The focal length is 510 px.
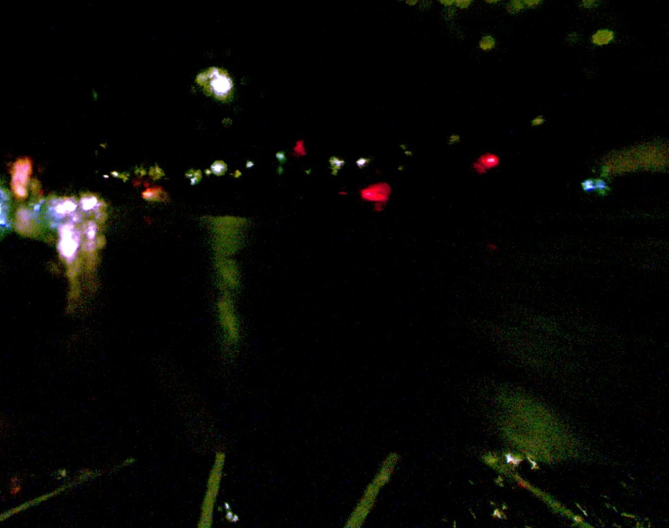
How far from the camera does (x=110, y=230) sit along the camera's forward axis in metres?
17.9

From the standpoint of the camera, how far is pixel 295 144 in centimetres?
2151

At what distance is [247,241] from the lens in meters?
13.9

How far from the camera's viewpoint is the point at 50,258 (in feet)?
38.2

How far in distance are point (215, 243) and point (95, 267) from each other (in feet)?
14.3

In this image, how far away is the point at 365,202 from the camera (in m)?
26.8

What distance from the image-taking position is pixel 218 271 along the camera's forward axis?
9.89 meters

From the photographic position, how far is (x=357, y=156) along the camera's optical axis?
78.7 ft

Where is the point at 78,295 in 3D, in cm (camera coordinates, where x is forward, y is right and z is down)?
(783, -418, 57)

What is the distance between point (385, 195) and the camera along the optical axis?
26269mm

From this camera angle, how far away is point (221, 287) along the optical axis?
8.25 metres

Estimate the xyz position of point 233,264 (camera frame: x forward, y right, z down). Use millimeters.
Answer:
(10835, -2210, 36)

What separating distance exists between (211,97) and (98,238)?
29396 mm

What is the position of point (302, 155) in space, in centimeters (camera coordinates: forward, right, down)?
(2136, -149, -447)
